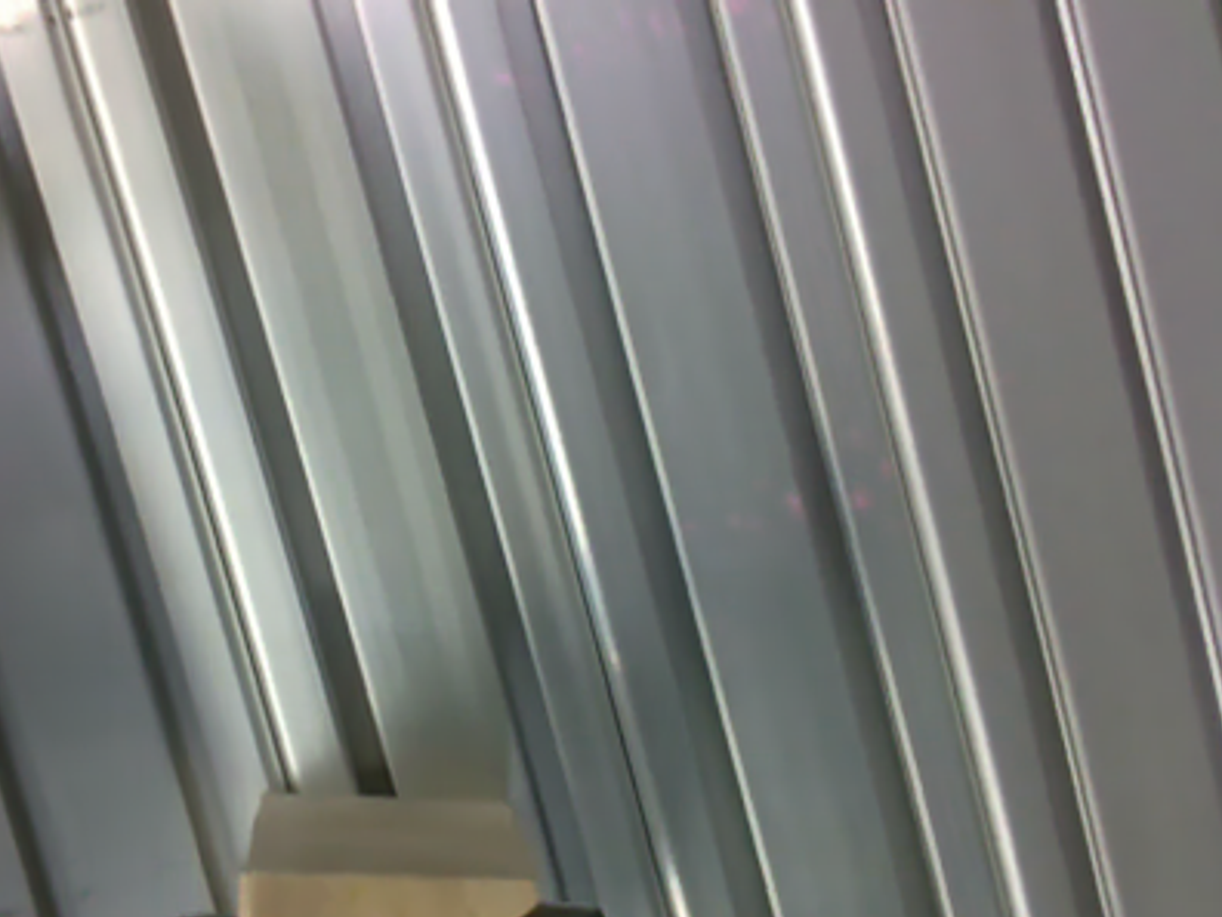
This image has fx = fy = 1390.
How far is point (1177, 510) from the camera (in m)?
0.329
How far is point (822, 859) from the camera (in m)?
0.333
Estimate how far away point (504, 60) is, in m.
0.316
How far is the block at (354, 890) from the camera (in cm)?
27.0
